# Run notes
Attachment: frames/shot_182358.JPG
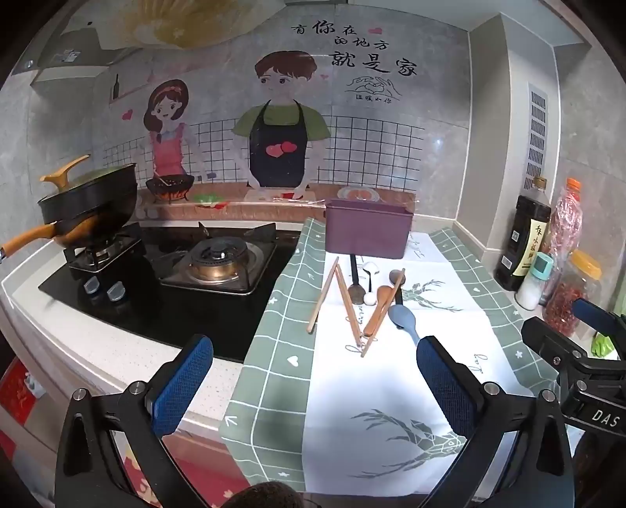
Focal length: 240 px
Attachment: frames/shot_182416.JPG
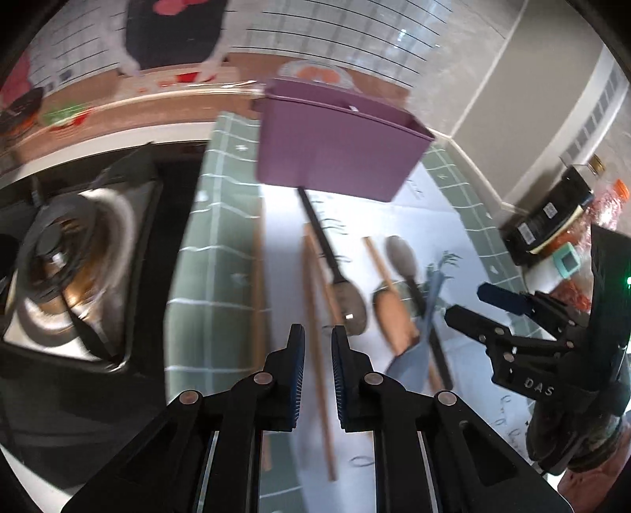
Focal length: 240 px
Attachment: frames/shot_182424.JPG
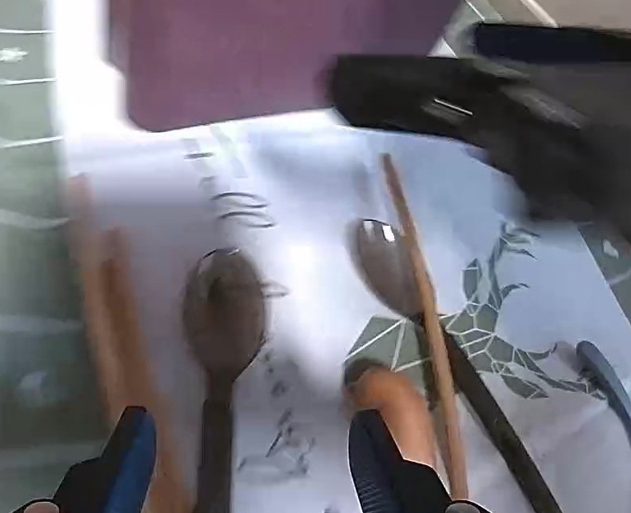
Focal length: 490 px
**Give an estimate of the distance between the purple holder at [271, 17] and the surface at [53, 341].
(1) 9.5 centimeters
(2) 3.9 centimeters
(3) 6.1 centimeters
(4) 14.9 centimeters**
(4) 14.9 centimeters

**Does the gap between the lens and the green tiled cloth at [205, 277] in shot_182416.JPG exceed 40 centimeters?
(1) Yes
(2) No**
(2) No

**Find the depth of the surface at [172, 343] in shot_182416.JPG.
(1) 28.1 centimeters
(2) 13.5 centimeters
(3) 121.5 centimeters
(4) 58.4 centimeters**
(2) 13.5 centimeters

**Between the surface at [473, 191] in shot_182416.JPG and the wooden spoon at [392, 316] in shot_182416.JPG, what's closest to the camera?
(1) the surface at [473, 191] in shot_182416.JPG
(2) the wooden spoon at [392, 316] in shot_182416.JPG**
(2) the wooden spoon at [392, 316] in shot_182416.JPG

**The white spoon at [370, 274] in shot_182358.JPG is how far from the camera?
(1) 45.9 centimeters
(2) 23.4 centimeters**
(1) 45.9 centimeters

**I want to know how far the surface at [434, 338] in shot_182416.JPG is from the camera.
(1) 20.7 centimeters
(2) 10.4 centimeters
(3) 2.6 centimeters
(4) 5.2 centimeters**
(1) 20.7 centimeters

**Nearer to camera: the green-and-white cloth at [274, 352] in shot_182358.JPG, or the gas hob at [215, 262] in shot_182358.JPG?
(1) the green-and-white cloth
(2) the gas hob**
(1) the green-and-white cloth

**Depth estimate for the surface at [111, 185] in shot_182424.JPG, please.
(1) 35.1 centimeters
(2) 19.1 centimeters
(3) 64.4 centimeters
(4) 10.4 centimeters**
(2) 19.1 centimeters

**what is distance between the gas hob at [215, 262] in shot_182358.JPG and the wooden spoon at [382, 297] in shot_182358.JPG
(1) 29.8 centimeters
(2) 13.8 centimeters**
(1) 29.8 centimeters

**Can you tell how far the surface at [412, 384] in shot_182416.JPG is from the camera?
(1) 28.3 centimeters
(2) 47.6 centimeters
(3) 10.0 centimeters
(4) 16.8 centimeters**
(4) 16.8 centimeters

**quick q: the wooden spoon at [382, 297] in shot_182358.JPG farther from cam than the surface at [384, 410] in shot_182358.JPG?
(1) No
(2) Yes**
(2) Yes

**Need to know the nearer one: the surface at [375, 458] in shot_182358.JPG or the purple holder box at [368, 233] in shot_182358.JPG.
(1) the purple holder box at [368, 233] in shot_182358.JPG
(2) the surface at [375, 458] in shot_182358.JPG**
(2) the surface at [375, 458] in shot_182358.JPG

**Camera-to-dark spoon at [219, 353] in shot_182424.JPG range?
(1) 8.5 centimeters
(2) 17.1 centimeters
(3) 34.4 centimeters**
(2) 17.1 centimeters

